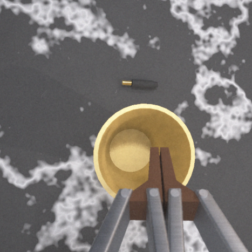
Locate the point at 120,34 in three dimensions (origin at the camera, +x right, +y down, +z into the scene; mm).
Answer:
(-6, -101, 254)

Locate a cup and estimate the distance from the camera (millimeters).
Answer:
[136,145], 244 millimeters

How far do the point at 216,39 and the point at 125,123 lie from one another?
159mm

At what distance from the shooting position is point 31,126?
23.8 centimetres

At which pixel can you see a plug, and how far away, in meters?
(140, 83), 0.244 meters

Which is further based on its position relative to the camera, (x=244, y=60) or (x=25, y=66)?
(x=244, y=60)

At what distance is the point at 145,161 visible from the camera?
0.24 meters

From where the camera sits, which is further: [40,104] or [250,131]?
[250,131]

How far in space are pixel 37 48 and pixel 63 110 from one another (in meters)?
0.07

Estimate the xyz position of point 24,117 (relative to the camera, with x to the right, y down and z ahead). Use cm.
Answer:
(-10.3, -0.9, 23.8)

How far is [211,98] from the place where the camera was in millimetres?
261

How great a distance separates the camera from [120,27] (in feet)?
0.83

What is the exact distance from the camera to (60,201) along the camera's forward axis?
0.24 m

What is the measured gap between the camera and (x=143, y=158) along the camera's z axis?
24.4cm

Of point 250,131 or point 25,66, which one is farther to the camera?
point 250,131

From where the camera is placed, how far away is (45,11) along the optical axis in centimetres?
24.7

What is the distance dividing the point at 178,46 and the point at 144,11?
0.177 ft

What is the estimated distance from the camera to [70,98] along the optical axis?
0.800 feet

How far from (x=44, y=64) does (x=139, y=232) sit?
0.666ft
